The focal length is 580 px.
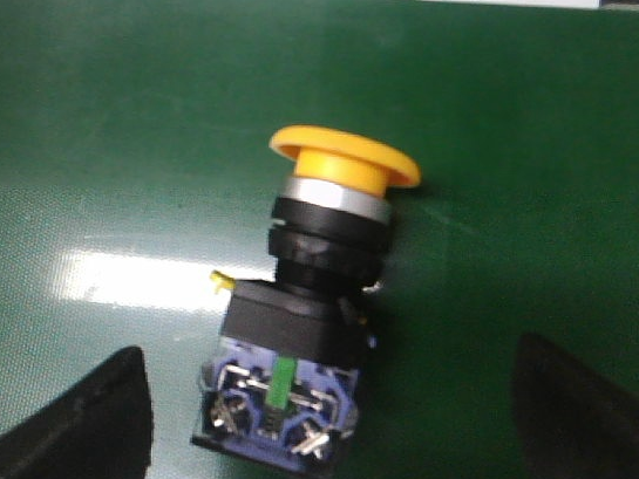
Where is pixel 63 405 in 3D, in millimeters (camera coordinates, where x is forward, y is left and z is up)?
(90, 39, -26)

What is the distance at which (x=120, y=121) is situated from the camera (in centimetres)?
18.2

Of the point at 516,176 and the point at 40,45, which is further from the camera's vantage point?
the point at 40,45

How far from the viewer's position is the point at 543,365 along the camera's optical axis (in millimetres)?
101

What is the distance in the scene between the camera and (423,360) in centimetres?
16.1

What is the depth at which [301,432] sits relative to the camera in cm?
13.6

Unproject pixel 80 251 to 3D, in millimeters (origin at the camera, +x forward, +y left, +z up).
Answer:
(177, 73, -4)

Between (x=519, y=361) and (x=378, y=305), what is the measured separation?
5.8 centimetres

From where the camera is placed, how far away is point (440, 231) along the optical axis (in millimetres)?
166

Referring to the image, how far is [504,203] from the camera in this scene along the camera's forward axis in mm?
165

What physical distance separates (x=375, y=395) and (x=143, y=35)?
0.434ft

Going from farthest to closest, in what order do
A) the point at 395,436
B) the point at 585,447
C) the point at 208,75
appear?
the point at 208,75 > the point at 395,436 > the point at 585,447

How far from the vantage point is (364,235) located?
0.140m

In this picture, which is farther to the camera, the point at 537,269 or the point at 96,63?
the point at 96,63

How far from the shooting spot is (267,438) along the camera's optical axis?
0.137m

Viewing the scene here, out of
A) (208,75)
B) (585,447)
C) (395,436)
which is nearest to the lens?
(585,447)

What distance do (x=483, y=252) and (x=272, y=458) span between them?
79 mm

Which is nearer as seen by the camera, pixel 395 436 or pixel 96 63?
pixel 395 436

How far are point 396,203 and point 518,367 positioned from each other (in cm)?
6.8

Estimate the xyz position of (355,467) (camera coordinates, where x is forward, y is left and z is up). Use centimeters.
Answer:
(15.9, -1.0, -6.2)

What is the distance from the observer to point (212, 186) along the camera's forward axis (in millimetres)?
175

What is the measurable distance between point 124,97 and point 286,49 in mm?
53

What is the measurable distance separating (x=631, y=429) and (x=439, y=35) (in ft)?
0.423
